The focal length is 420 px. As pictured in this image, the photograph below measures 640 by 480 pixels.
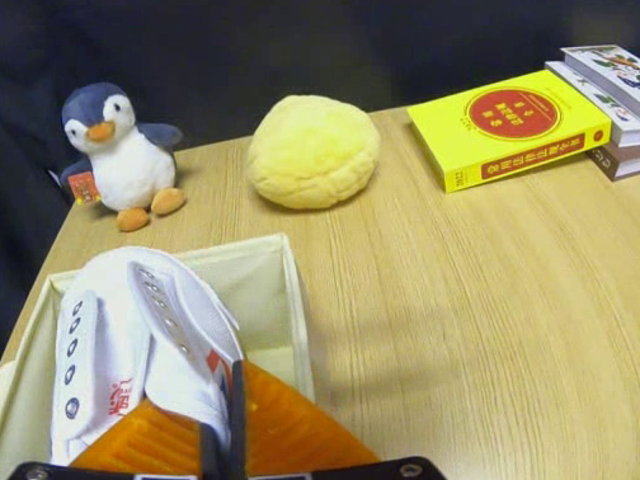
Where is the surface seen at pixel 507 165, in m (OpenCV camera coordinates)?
(0.245, -0.099, 0.492)

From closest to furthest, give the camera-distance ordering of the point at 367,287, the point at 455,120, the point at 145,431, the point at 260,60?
the point at 145,431 < the point at 367,287 < the point at 455,120 < the point at 260,60

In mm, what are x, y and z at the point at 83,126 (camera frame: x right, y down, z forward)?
(-289, -159, 437)

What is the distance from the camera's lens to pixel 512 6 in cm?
58.1

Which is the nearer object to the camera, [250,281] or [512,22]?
[250,281]

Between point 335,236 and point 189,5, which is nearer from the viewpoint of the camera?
point 335,236

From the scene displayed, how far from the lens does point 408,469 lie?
0.263 ft

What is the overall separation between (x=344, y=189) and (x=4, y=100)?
2.440ft

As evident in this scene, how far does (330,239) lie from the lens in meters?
0.492

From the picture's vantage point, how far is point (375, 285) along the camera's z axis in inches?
17.33

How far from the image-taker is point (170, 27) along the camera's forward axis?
23.61 inches

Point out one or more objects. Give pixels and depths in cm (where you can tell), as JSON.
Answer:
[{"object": "wooden table", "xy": [537, 332], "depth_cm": 36.9}, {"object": "open storage box", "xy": [283, 292]}, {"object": "white shoe", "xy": [139, 344]}, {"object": "round yellow plush cushion", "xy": [313, 150], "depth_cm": 46.6}, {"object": "plush penguin", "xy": [123, 153], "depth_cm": 49.6}, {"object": "yellow book", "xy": [507, 127], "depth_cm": 51.5}]

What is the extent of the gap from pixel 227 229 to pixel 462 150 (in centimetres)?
32.7

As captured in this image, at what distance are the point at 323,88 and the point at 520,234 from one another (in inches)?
18.10

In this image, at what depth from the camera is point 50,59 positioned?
620 mm

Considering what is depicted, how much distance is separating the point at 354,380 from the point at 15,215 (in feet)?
2.806

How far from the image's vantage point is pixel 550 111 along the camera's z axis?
51.3cm

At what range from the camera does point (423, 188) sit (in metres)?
0.526
